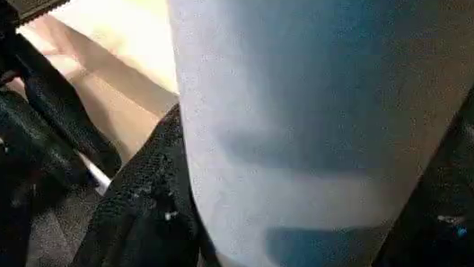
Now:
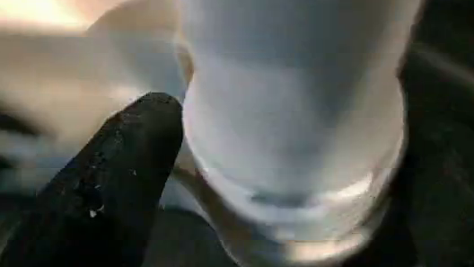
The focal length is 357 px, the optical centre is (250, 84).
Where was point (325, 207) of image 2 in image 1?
out of view
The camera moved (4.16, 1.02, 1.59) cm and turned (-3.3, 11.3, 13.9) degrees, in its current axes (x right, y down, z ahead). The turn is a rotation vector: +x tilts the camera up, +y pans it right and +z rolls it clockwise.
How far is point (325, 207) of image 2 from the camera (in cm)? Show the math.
Match in image 1: out of view, so can't triangulate
Estimated depth ≈ 8.7 cm
